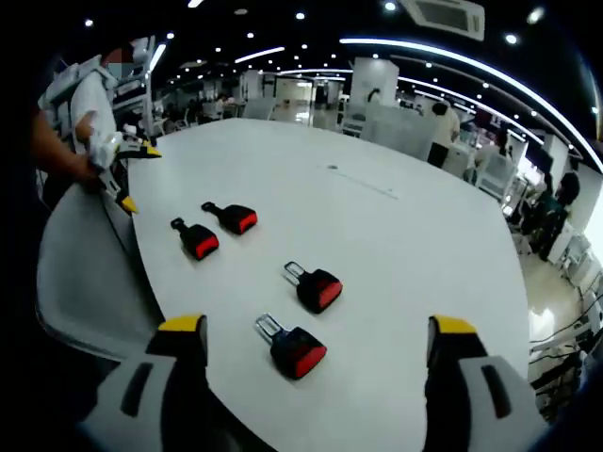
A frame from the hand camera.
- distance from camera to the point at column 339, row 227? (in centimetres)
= 39.2
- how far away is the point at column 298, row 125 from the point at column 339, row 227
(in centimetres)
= 121.0
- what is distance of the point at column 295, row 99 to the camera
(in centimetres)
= 512.1
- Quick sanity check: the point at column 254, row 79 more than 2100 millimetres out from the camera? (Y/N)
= Y
